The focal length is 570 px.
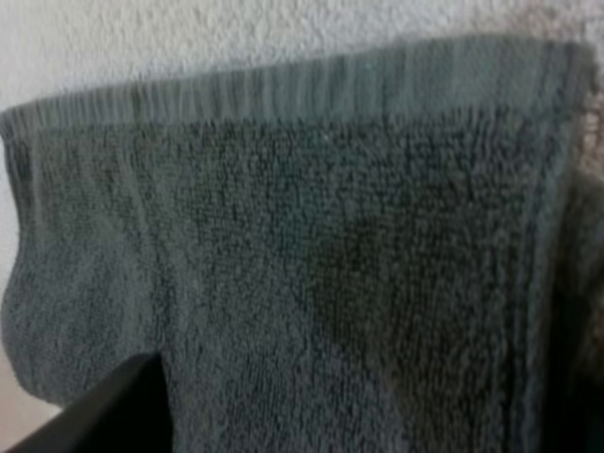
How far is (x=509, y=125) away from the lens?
0.365ft

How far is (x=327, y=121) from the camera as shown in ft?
0.458

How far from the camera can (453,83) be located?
4.60 inches

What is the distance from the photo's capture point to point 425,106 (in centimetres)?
12.1

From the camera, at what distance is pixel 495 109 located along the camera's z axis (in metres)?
0.112

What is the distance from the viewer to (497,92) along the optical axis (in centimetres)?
11.2

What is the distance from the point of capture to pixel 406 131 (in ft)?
0.411

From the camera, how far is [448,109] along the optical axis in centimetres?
11.8

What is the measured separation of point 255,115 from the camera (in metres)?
0.153
